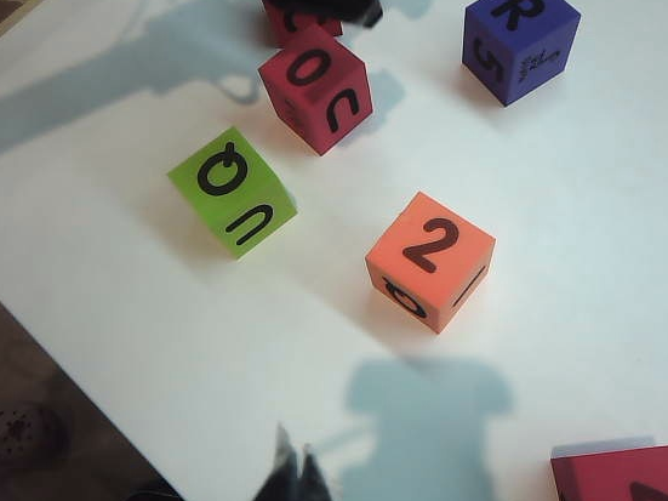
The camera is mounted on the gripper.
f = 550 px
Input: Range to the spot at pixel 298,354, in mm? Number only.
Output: 336
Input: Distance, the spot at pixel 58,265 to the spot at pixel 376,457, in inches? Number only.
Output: 9.9
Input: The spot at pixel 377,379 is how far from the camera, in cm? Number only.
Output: 32.3
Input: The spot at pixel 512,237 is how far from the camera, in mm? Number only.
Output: 342
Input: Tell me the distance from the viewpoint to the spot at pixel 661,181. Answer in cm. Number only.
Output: 34.0
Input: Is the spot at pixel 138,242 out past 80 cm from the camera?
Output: No.
